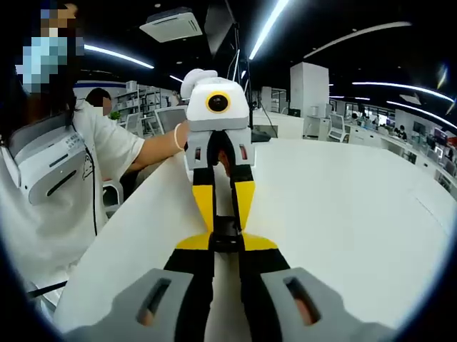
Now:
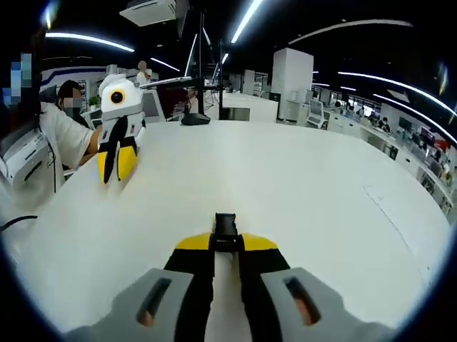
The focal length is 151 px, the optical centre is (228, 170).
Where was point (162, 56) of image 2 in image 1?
[180, 74]
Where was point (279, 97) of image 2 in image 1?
[299, 113]
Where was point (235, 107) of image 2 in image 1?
[259, 124]
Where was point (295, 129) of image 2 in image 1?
[340, 145]
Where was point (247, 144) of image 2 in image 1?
[321, 161]
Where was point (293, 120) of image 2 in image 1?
[315, 136]
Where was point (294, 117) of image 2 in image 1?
[315, 133]
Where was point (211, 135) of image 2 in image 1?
[284, 152]
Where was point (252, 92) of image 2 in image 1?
[270, 109]
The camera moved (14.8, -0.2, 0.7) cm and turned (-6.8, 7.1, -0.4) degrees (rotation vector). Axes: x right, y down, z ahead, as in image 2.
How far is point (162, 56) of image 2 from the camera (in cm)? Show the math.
Match in image 1: (180, 74)
Lens distortion: too large to triangulate
Depth ≈ 419.9 cm
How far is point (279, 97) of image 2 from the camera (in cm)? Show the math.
Match in image 1: (299, 113)
Lens distortion: too large to triangulate
Depth ≈ 449.5 cm
